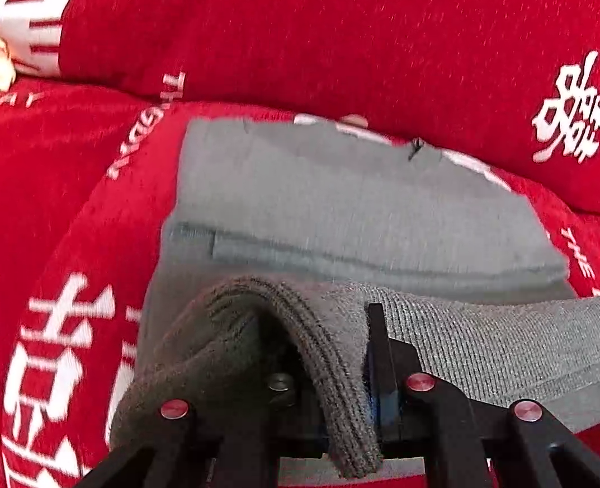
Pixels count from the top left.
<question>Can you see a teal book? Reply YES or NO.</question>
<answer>NO</answer>
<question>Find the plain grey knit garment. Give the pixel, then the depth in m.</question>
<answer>350,201, 0.315 m</answer>
